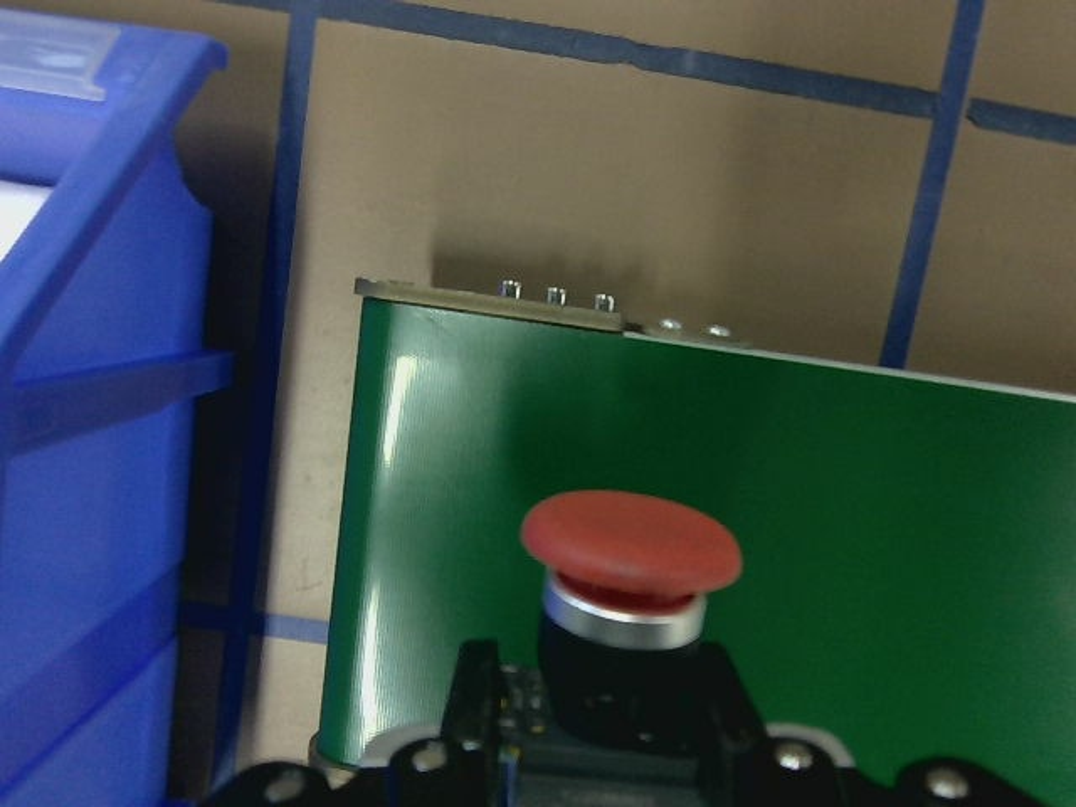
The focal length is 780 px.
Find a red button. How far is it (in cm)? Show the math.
Position in the image: (607, 538)
Endpoints: (523, 521), (741, 565)
Span in pixels = √((741 - 523)² + (565 - 521)²) = 222 px
True span ≈ 4.2 cm
Depth = focal length · true span / span in pixels = 780 · 4.2 / 222 = 14.8 cm
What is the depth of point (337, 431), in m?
0.309
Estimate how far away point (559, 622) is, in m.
0.143
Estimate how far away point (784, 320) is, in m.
0.301
